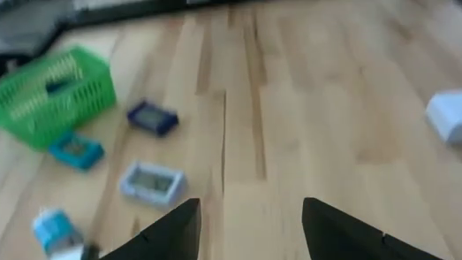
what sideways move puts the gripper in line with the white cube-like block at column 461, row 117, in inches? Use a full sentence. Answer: To be in line with the white cube-like block at column 461, row 117, the fingertips should slide 7.9 inches right.
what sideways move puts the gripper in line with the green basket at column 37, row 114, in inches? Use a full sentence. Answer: To be in line with the green basket at column 37, row 114, the fingertips should slide 9.3 inches left.
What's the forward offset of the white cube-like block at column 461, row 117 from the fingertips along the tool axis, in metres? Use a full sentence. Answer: In the pointing direction, the distance still to close between the jaws and the white cube-like block at column 461, row 117 is 0.157 metres.
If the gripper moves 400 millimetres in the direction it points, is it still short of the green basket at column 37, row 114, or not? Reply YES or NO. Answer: NO
